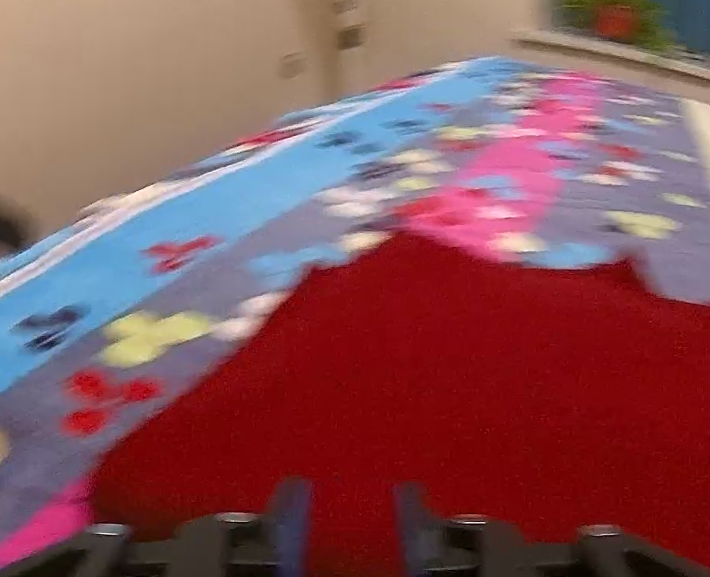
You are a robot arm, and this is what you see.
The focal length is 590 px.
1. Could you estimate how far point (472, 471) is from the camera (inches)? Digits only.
10.6
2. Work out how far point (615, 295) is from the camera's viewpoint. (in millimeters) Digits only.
404
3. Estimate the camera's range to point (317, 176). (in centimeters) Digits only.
64.0
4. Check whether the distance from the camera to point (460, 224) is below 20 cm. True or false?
False
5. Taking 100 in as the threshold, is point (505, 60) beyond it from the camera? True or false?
False
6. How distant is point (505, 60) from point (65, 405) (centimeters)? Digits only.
139.9
